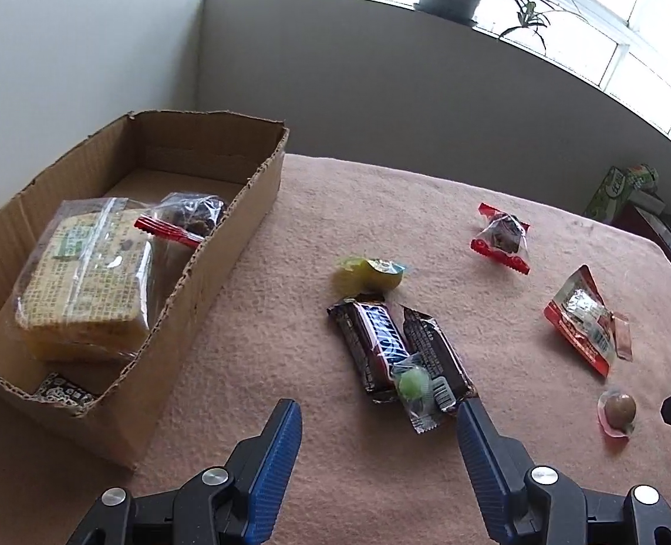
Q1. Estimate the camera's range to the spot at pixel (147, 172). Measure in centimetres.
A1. 30.7 centimetres.

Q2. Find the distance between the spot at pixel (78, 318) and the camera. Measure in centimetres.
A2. 14.2 centimetres.

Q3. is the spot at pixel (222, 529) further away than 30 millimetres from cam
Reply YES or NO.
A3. YES.

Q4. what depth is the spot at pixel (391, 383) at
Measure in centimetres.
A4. 16.9 centimetres.

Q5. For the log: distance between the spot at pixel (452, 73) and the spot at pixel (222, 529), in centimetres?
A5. 84.3 centimetres.

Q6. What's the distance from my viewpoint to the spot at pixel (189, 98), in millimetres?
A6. 662 millimetres.

